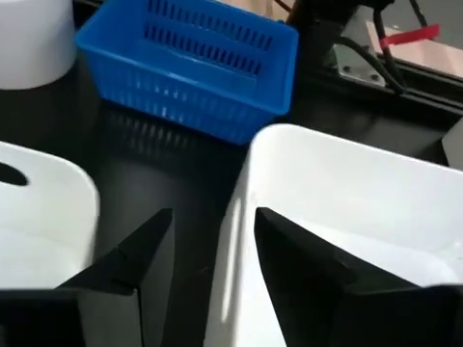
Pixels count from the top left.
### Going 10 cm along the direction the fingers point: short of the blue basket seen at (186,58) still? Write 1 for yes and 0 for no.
1

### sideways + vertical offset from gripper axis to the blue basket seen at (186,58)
To center the blue basket seen at (186,58) on the tool axis, the gripper moves 1.7 cm left and 5.4 cm up.

